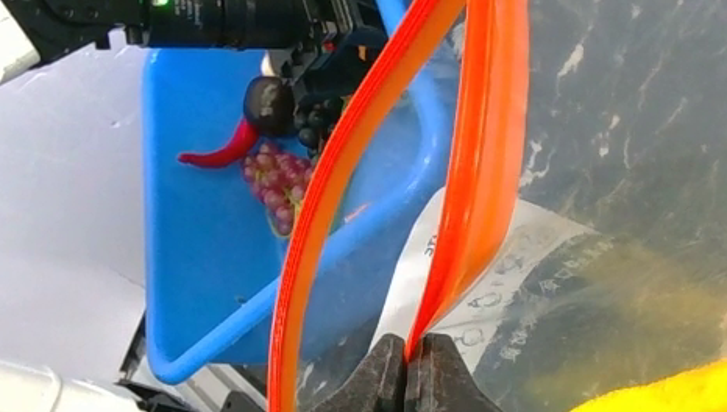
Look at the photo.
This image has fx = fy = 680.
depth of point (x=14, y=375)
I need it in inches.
17.3
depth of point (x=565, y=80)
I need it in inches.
15.8
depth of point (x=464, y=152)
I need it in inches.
4.9
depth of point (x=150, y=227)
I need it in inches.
23.7
